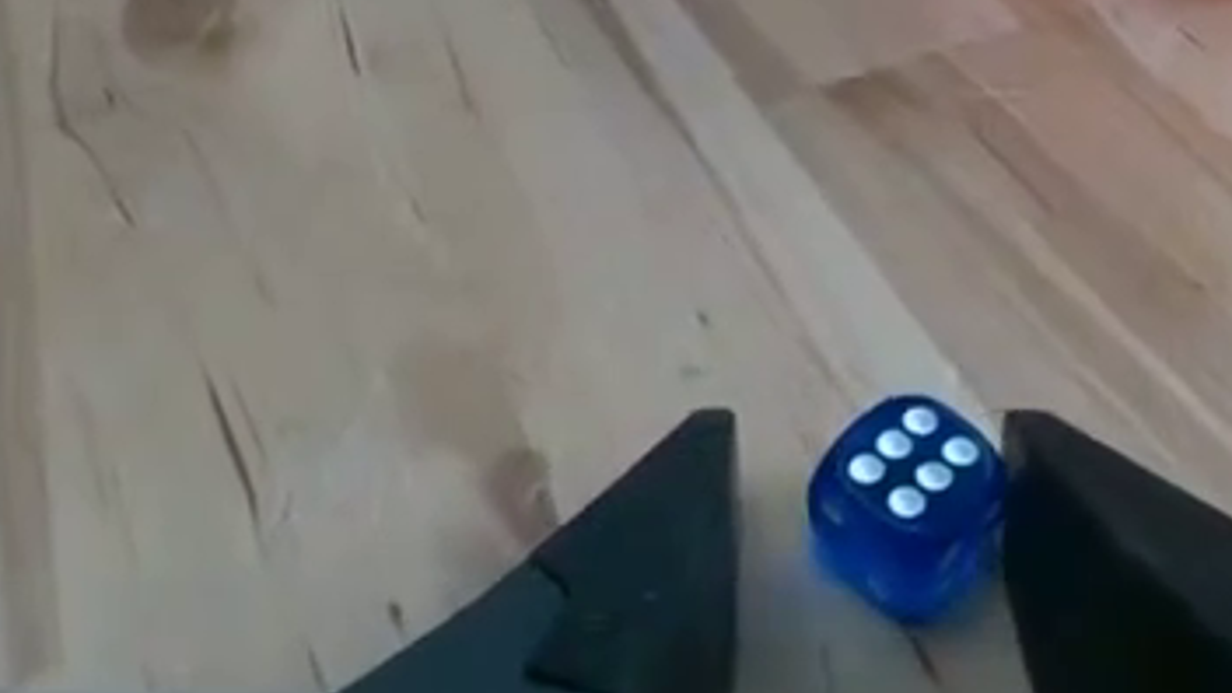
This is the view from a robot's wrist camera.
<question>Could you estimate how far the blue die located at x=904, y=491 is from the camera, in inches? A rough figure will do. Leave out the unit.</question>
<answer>4</answer>
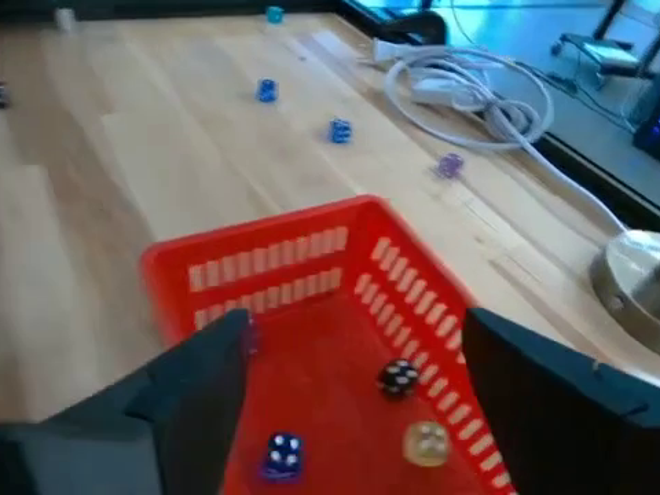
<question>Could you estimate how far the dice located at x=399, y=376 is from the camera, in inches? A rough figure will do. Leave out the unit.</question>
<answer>8</answer>
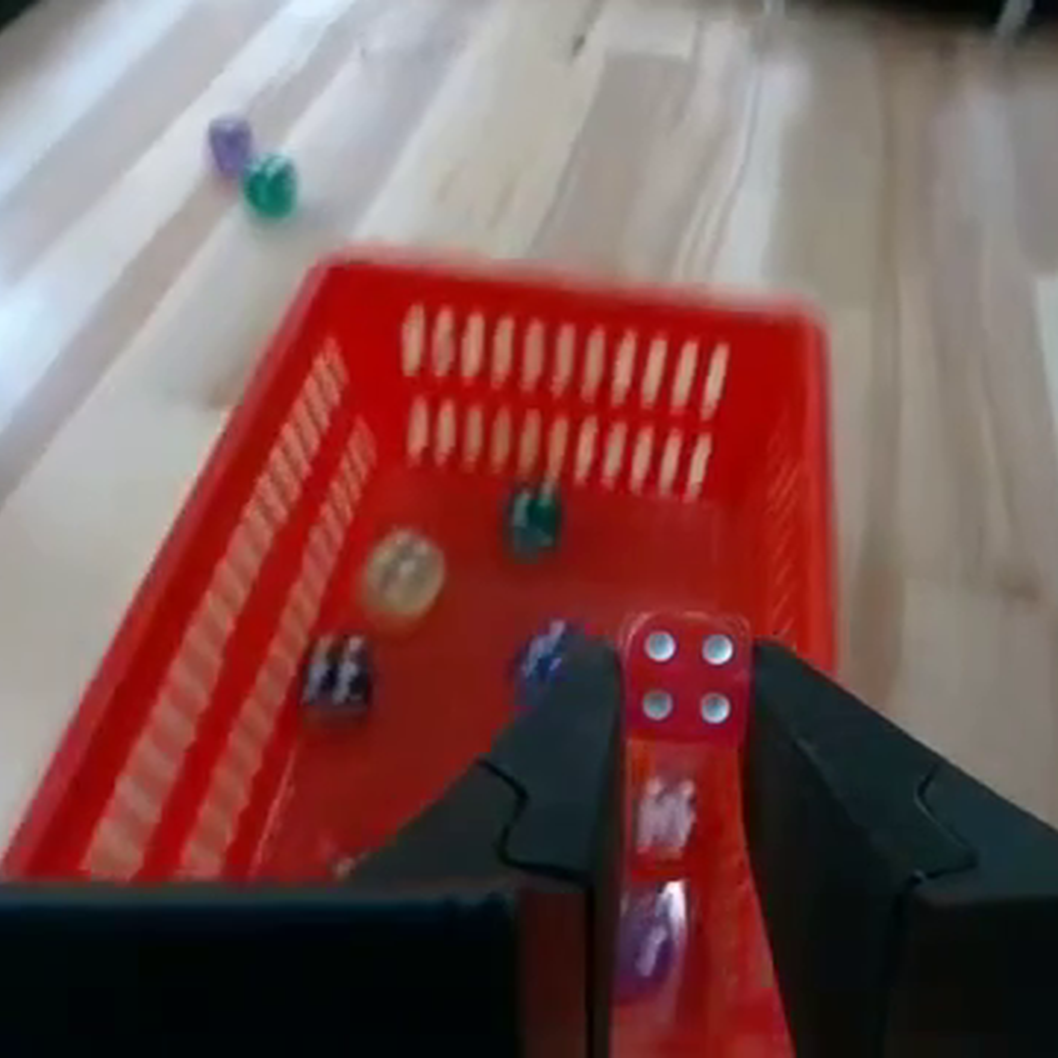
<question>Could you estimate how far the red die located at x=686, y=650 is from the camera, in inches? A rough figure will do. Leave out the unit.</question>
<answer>4</answer>
